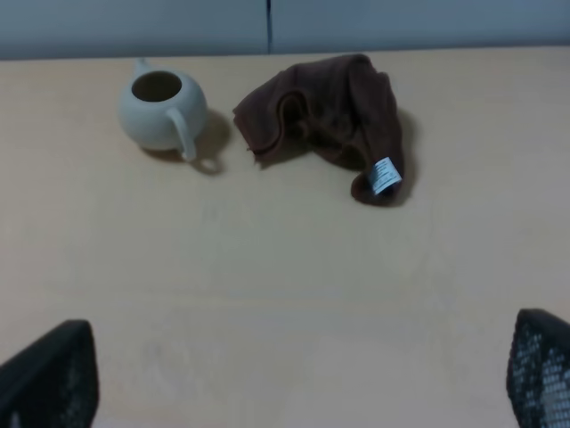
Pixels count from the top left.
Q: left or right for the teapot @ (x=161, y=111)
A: Left
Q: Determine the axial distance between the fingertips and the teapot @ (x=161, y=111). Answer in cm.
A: 41.1 cm
